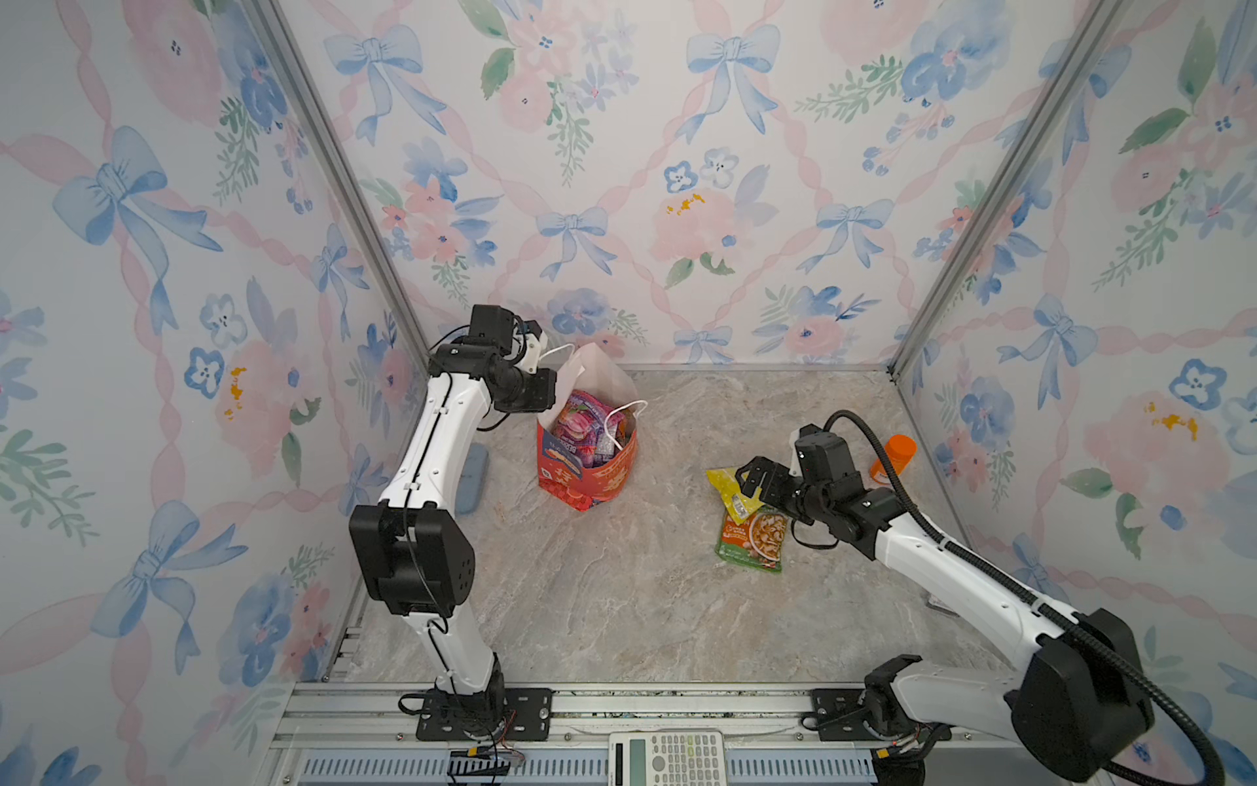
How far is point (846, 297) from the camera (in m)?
1.118
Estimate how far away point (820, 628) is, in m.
0.842
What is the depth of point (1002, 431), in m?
0.919
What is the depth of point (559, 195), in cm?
93.6
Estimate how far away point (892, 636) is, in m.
0.835
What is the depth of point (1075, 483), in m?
0.766
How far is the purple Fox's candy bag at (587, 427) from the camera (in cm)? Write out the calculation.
Edges: (575, 452), (599, 402)
Physical size ~ 10.1 cm
Size in the image = sqrt((599 - 575)**2 + (452 - 402)**2) = 55 px
Focal length ~ 490 px
Distance = focal length * physical size / size in the image = 490 * 10.1 / 55 = 90.0 cm
